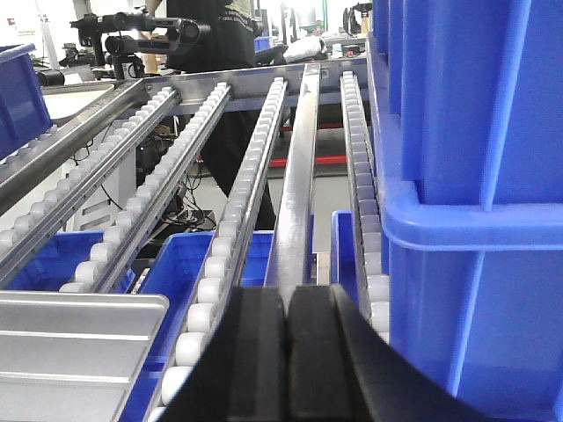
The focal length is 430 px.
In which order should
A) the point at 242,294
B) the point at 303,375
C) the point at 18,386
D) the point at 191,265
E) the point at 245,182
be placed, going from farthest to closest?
1. the point at 191,265
2. the point at 245,182
3. the point at 18,386
4. the point at 242,294
5. the point at 303,375

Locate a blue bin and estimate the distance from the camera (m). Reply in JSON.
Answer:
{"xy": [475, 177], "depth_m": 0.219}

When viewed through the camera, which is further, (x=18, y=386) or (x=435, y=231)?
(x=18, y=386)

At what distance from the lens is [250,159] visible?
2.329 feet

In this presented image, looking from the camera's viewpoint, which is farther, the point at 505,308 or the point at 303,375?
the point at 505,308

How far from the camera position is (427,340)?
26.7 centimetres

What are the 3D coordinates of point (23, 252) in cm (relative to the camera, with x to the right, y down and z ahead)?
(-31.9, 7.0, 53.3)

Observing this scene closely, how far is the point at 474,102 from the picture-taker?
0.207 metres

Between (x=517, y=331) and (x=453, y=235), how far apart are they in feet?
0.326

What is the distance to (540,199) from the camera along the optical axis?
217 mm

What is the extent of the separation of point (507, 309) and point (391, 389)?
0.685 ft

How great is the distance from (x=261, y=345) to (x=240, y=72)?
105.9 cm

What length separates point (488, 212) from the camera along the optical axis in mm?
213

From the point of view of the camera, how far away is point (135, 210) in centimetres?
62.1

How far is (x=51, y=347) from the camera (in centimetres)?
35.8

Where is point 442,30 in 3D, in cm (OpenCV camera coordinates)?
(7.1, -7.4, 19.5)

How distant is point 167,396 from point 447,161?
25.5cm

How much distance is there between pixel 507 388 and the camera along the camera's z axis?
0.933 ft
